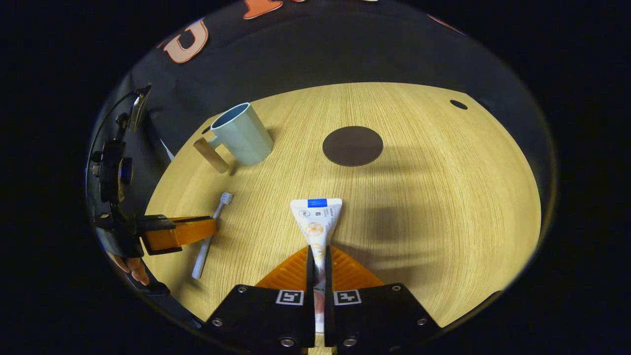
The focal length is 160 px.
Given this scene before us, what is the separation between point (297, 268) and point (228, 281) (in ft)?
0.444

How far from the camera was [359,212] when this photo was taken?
164 millimetres

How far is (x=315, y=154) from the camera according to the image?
0.765 feet

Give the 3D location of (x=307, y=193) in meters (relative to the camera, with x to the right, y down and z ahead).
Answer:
(-0.012, 0.016, 0.195)

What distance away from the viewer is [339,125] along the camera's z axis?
263 mm

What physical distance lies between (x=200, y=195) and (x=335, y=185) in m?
0.269

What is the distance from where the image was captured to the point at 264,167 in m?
0.246

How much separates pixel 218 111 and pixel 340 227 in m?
0.746

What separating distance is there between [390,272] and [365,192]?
10.6 centimetres

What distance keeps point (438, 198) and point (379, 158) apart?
99 mm

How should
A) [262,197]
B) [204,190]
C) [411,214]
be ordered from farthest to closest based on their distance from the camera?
1. [204,190]
2. [262,197]
3. [411,214]

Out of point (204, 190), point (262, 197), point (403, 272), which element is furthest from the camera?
point (204, 190)

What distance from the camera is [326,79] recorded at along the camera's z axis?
38.6 cm

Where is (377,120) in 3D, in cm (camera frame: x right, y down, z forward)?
(10.8, -12.5, 24.8)

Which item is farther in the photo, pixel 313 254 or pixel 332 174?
pixel 332 174

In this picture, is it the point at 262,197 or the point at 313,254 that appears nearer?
the point at 313,254

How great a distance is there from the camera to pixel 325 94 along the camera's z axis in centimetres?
36.1

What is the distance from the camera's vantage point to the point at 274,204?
0.199m

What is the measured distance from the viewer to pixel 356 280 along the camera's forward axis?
8.3 centimetres

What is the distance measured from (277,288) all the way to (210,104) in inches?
30.39

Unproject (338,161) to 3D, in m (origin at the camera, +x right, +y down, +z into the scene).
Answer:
(0.028, -0.032, 0.213)

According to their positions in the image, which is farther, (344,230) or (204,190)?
(204,190)

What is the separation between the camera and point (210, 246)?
7.18 inches
